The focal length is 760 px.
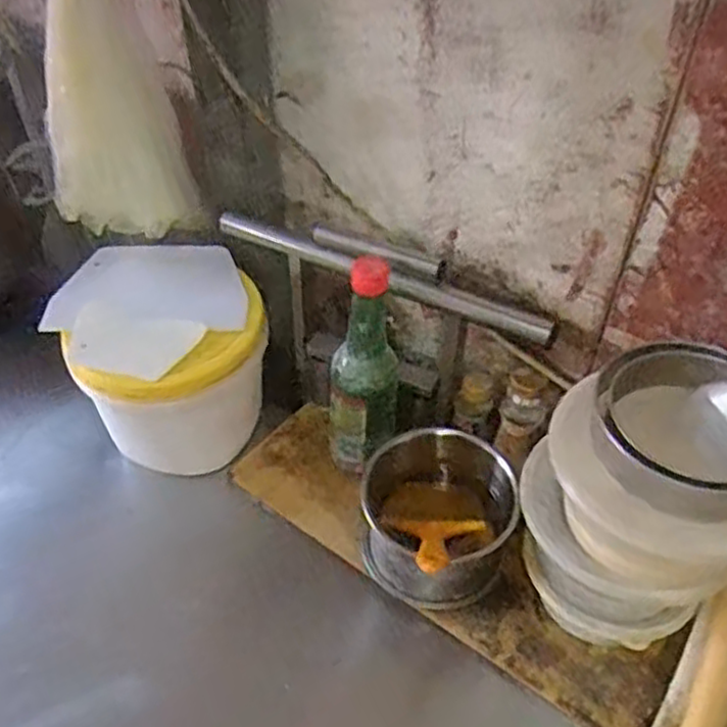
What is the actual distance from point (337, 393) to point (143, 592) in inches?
10.54

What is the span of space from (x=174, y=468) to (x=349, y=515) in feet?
0.64

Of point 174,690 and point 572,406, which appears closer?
point 572,406

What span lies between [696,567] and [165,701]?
1.464 feet

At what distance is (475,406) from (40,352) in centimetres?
58.0

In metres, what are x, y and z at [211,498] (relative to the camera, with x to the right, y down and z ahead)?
(-0.158, 0.141, 0.793)

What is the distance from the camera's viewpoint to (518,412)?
2.320 feet

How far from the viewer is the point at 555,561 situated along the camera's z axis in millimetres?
596

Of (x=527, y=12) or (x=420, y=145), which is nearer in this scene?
(x=527, y=12)

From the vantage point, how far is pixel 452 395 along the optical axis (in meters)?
0.76

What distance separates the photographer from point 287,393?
3.196 ft

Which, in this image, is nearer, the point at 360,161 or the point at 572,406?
the point at 572,406

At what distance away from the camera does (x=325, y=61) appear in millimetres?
668

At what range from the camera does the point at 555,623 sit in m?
0.68

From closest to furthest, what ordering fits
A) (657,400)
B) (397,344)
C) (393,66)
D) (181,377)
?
(657,400), (393,66), (181,377), (397,344)

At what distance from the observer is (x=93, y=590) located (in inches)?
28.91

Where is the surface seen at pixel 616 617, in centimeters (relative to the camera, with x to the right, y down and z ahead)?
(20.0, 20.1, 60.2)

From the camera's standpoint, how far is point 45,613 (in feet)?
2.35

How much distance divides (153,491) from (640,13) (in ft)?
2.08

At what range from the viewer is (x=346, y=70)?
25.78 inches

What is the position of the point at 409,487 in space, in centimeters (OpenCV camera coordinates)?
(4.4, 11.7, 72.0)

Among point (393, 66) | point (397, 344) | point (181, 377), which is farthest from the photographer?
point (397, 344)

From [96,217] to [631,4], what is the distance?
53.2cm
